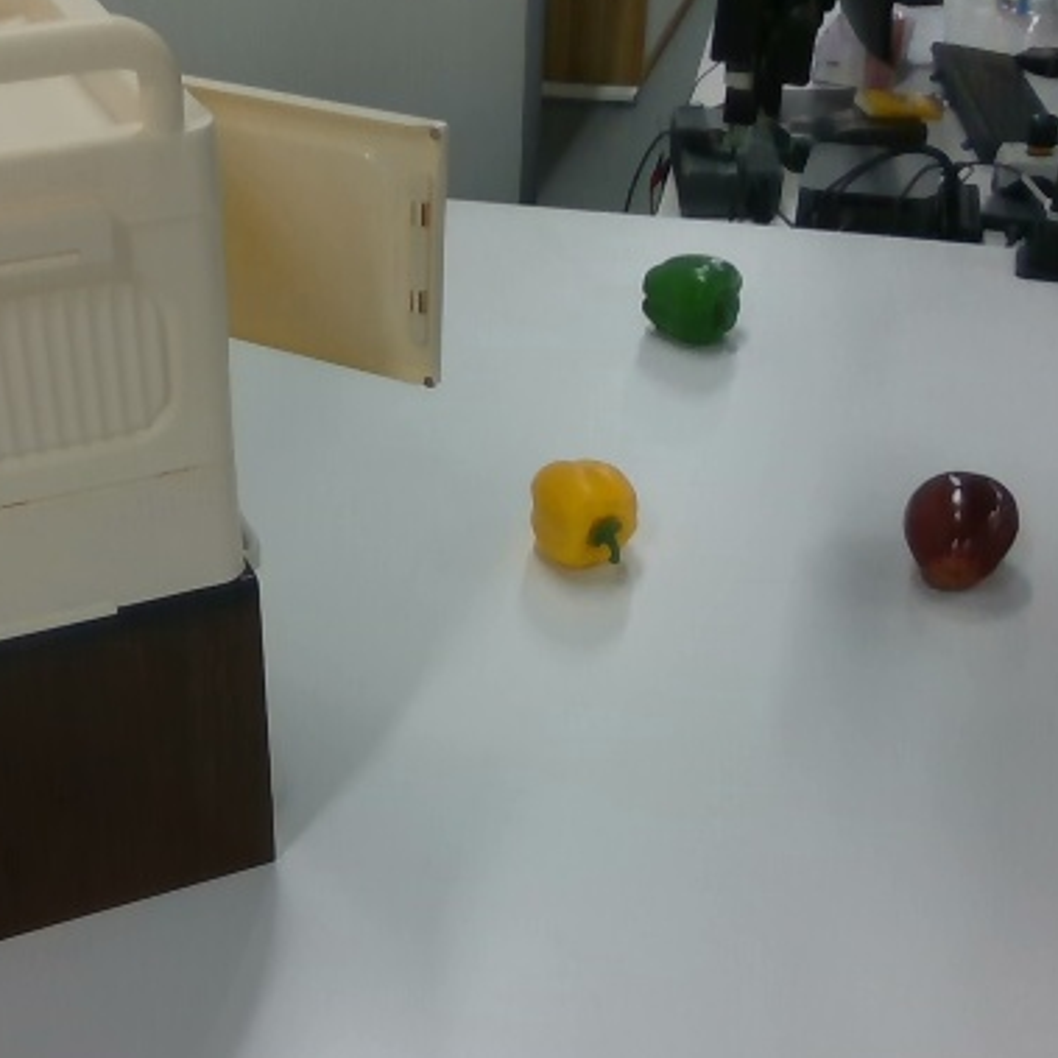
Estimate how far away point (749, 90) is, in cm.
113.4
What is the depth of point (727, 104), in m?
1.141
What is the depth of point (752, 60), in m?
1.108
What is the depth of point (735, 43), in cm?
112.6
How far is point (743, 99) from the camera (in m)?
1.133
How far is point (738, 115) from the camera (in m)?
1.142
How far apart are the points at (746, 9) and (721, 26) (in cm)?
2.0
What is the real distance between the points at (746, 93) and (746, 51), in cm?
3.9
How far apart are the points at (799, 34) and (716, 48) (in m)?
0.120
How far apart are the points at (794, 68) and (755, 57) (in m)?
0.106
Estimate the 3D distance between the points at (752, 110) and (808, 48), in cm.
9.4
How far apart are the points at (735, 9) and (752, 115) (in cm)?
7.7
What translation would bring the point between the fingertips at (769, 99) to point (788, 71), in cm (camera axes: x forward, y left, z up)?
2.6, -2.1, 2.8
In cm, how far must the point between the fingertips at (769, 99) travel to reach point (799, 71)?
4.4
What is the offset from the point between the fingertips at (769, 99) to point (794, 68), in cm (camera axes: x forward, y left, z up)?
2.2, -2.4, 2.9
